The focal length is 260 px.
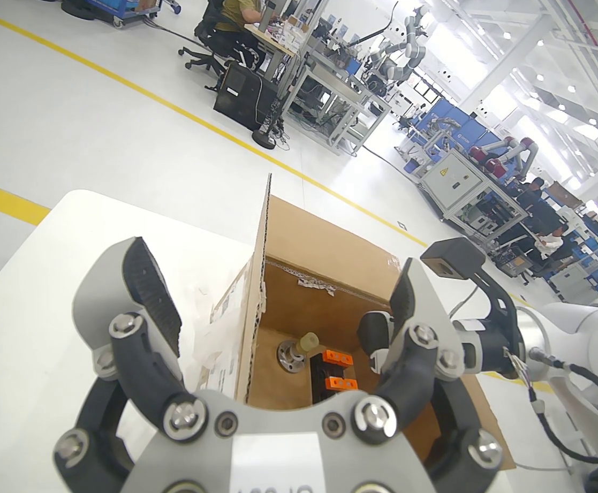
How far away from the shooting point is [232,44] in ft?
8.26

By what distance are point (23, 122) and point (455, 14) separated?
7.85 m

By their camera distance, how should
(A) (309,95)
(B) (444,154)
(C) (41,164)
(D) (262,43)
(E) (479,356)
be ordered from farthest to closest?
(B) (444,154) → (A) (309,95) → (D) (262,43) → (C) (41,164) → (E) (479,356)

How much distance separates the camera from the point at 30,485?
0.19 metres

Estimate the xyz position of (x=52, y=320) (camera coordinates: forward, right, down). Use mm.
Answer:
(288, -306, 93)

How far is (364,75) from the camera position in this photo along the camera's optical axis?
12.635ft

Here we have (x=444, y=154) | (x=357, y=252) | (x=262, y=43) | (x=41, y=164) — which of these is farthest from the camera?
(x=444, y=154)

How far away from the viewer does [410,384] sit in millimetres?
74

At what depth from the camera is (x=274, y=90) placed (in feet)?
7.68

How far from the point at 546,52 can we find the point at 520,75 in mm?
703

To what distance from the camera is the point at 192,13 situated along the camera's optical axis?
4.23 m

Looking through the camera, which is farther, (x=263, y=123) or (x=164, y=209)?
(x=263, y=123)

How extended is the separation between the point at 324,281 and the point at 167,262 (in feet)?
0.89

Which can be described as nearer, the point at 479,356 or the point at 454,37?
the point at 479,356

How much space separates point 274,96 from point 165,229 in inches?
92.25

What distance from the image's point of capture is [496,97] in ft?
19.98

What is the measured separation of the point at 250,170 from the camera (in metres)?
2.06

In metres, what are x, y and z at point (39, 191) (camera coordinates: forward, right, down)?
(0.951, -1.074, -0.228)

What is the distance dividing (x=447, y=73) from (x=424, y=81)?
66.1 centimetres

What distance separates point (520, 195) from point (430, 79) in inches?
144.56

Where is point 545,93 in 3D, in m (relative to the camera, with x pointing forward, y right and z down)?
(5.945, 5.990, -3.700)

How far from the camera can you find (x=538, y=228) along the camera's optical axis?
428.2 centimetres
